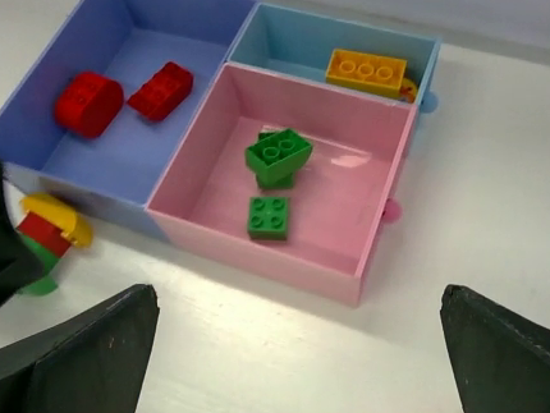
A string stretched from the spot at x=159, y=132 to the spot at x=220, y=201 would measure 4.0 in.
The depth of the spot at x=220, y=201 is 17.7 in.
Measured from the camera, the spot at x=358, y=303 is 15.2 in away.
